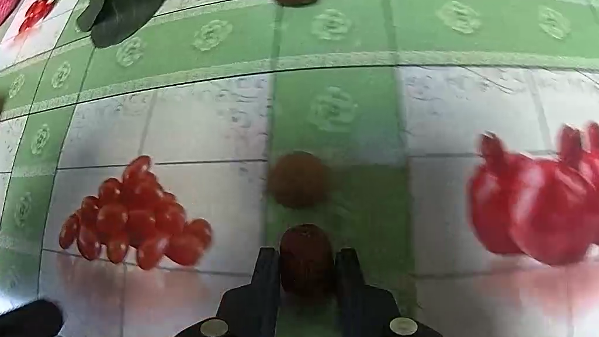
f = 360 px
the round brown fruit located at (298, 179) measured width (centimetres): 2.5
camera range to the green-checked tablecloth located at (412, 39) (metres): 0.163
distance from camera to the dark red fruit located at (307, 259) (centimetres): 11.7
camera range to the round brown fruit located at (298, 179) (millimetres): 128
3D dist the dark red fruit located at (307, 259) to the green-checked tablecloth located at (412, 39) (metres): 0.117
